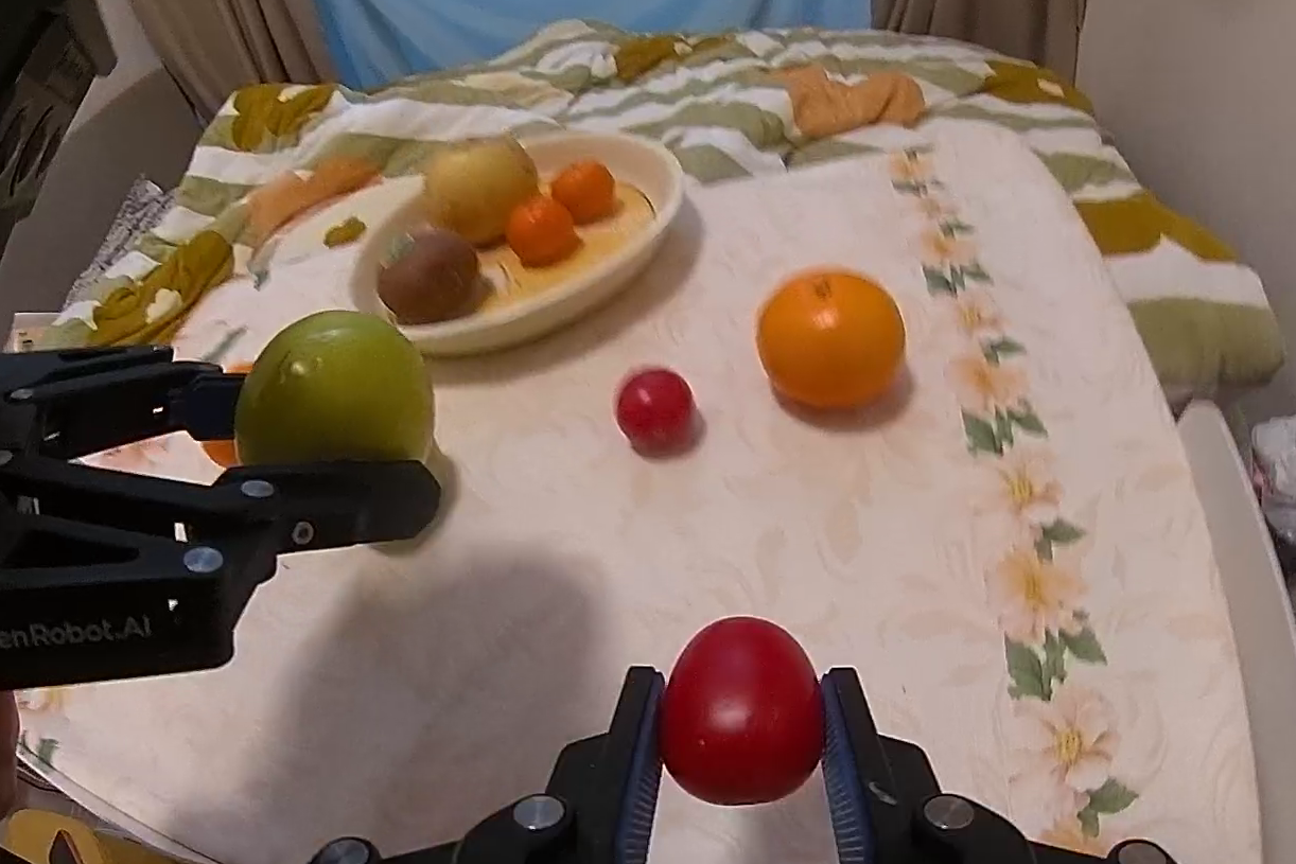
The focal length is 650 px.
<question>Is the breadth of the large round orange at (829, 338) smaller than 3 cm? (Y/N)</question>
<answer>N.</answer>
<question>Please tell me the depth of the brown kiwi at (430, 275) as seen from the camera. Measure in centimeters. Round it.</question>
<answer>Roughly 28 cm.</answer>
<question>Which is closer: the cream oval ceramic dish at (631, 259), the flower-patterned cloth-covered table at (843, 545)?</question>
<answer>The flower-patterned cloth-covered table.</answer>
<question>Which has the larger depth value, the smooth red egg-shaped tomato at (742, 711) or the large round orange at (829, 338)?</question>
<answer>The large round orange.</answer>
<question>Check which of the apple at (336, 389) and the yellow-green pear-like fruit at (479, 190) is farther from the camera.</question>
<answer>The yellow-green pear-like fruit.</answer>
